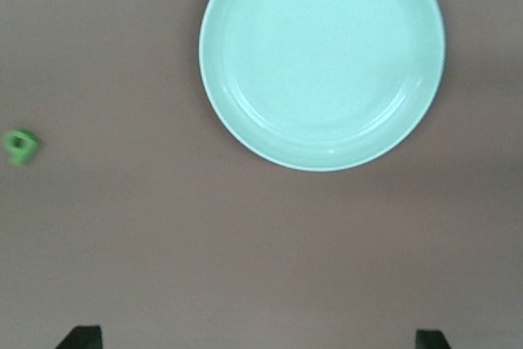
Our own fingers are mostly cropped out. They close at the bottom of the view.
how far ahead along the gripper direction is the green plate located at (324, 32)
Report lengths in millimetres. About 298 mm along the axis.
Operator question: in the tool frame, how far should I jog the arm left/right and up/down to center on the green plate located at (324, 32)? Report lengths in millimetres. The in-plane displacement from the gripper axis to the green plate located at (324, 32) amounts to 35 mm right and 123 mm up.
